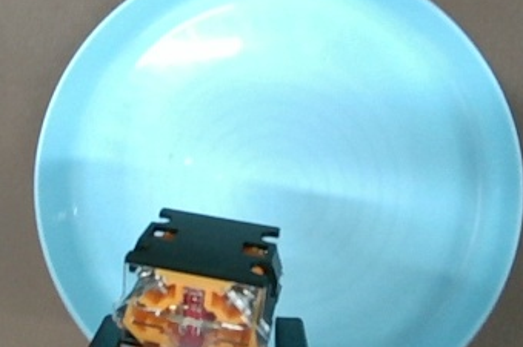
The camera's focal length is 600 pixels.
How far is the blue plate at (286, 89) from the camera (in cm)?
22.8
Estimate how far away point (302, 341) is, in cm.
14.6
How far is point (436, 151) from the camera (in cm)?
22.9
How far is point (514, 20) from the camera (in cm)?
22.9
